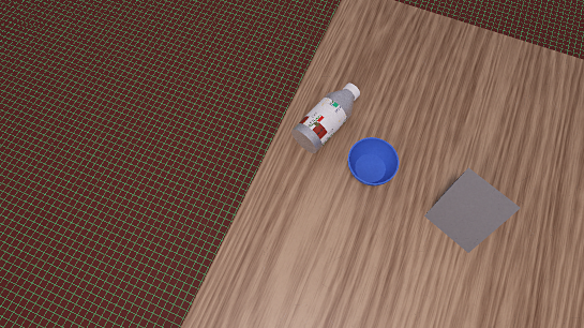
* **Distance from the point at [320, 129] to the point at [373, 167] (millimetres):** 112
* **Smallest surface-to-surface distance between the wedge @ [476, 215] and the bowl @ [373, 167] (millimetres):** 76
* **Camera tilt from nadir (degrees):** 22
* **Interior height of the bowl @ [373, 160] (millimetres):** 34
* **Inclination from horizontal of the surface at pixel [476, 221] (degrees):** 62
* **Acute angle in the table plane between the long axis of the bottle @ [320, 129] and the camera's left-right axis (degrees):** 48
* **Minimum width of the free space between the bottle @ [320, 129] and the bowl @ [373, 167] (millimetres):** 42
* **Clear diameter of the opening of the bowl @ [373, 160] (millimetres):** 77
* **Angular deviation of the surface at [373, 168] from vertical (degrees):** 90
